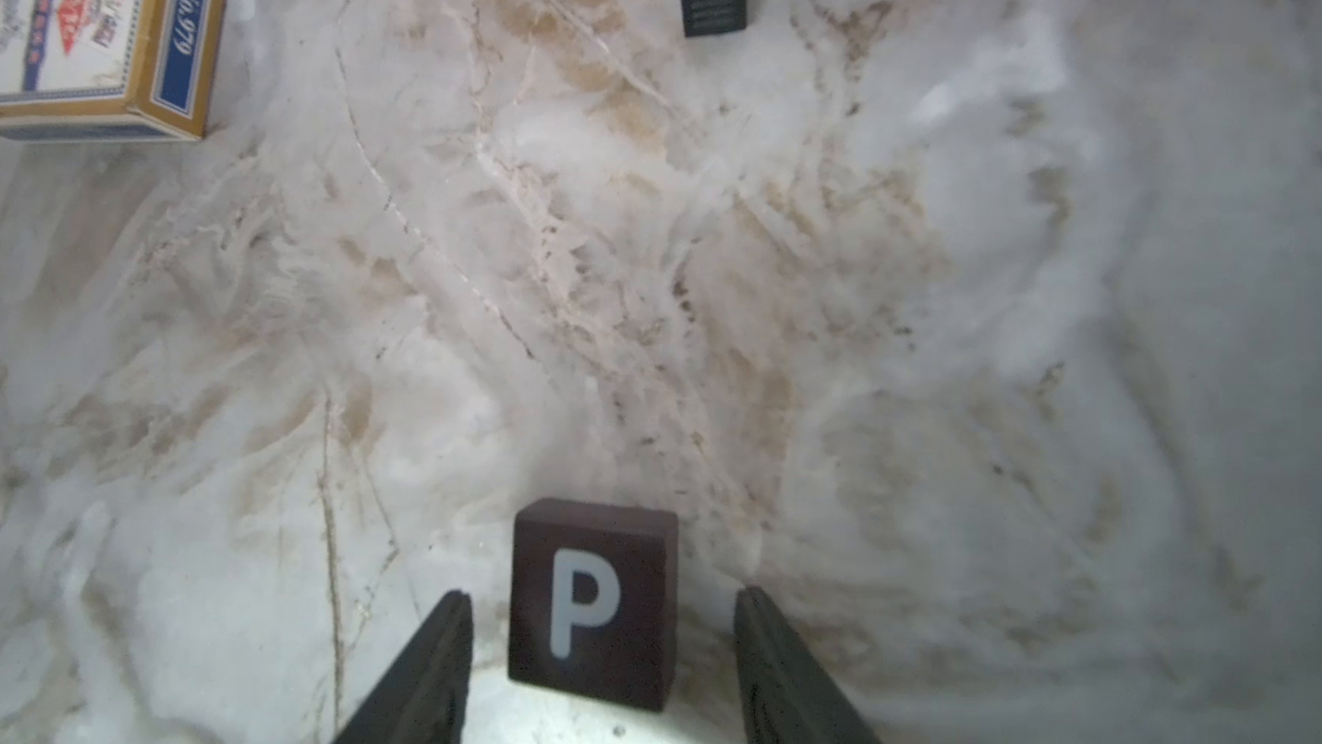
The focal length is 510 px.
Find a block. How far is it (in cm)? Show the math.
Location: (592, 599)
Opposite edges: (510, 598), (675, 609)
Apparent size = √((675 − 510)² + (609 − 598)²) = 165 px
Physical size ≈ 3.1 cm
Distance = focal length × physical size / apparent size = 510 × 3.1 / 165 = 9.6 cm
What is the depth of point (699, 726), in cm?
10.1
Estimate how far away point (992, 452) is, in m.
0.091
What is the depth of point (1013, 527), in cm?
8.9
